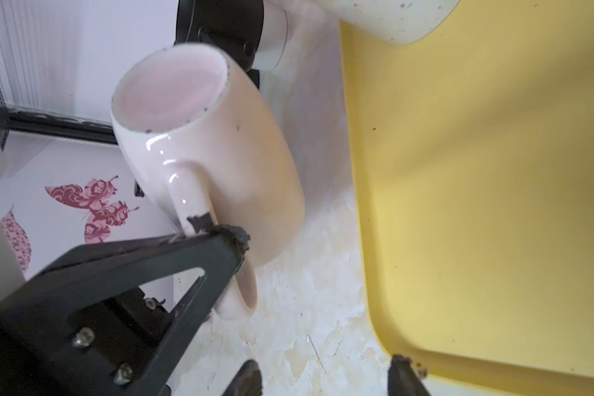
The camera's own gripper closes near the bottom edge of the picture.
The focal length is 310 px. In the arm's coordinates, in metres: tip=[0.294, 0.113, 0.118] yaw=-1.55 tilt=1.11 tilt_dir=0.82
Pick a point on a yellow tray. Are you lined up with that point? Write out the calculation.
Yellow tray: at (563, 138)
Spot straight below the gripper: (490, 331)
Gap right in the picture ≈ 0.043 m
Gap up in the picture ≈ 0.079 m
Picture right, in the arm's axes = (cos(yaw), sin(yaw)) = (cos(-1.55), sin(-1.55)) = (0.021, -1.000)
Picture up, in the arm's axes = (-sin(yaw), cos(yaw)) = (1.000, 0.021)
Move = gap right · picture right + gap up · picture up = 0.043 · (0.021, -1.000) + 0.079 · (1.000, 0.021) = (0.080, -0.041) m
New position = tip + move = (0.294, 0.113) + (0.080, -0.041) = (0.374, 0.072) m
Length of the move = √(0.080² + (-0.041)²) = 0.090 m
Lined up (within 0.02 m)? 0.090 ≥ 0.02, so no
